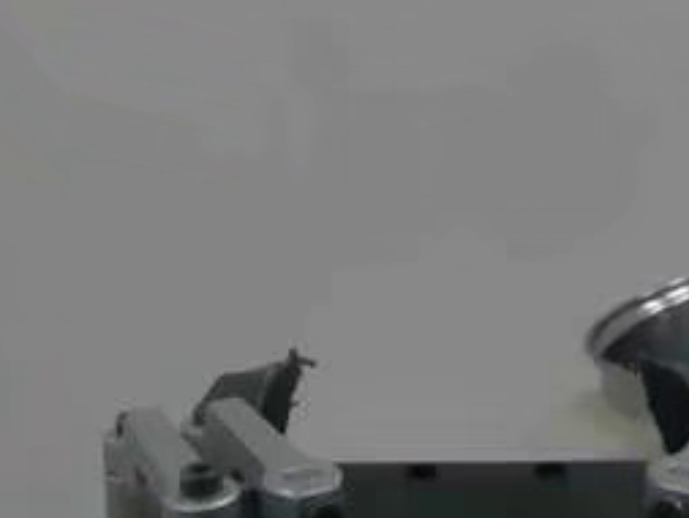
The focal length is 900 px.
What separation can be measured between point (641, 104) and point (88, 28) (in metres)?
0.401

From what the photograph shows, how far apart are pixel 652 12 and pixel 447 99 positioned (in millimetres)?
165

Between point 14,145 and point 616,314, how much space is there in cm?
43.1

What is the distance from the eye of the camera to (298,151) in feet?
2.113

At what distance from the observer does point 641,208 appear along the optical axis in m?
0.647

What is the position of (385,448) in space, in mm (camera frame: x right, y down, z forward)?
(32, 137, 674)

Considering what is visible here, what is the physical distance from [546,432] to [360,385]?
5.58 inches

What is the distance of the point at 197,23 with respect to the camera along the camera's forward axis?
63.0cm

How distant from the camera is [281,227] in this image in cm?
65.3

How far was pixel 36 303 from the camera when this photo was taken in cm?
66.4

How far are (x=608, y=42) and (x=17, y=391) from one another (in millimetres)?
495

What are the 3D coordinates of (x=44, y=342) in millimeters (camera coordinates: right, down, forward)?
(-212, 57, 668)

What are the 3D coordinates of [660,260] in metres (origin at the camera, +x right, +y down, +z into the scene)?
(0.235, 0.001, 0.652)

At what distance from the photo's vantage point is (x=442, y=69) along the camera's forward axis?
0.635 meters

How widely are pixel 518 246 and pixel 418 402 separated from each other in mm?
136

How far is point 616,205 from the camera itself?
64.7cm

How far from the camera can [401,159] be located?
645 mm

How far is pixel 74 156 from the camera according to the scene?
25.43 inches
